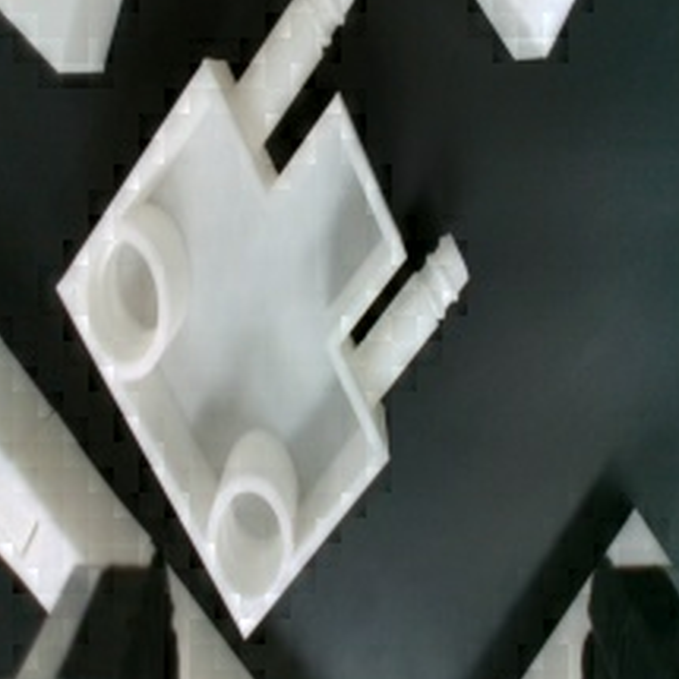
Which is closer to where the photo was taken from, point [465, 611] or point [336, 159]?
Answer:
point [336, 159]
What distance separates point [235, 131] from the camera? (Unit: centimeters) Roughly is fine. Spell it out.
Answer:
seventeen centimetres
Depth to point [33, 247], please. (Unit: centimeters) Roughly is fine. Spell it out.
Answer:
twenty centimetres
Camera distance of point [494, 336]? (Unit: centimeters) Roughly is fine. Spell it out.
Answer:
twenty-one centimetres
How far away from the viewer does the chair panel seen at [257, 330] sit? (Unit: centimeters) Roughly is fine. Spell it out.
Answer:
twenty centimetres
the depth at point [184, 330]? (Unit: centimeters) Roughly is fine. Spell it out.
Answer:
twenty centimetres
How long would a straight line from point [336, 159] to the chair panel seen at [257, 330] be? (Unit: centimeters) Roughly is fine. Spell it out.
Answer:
five centimetres
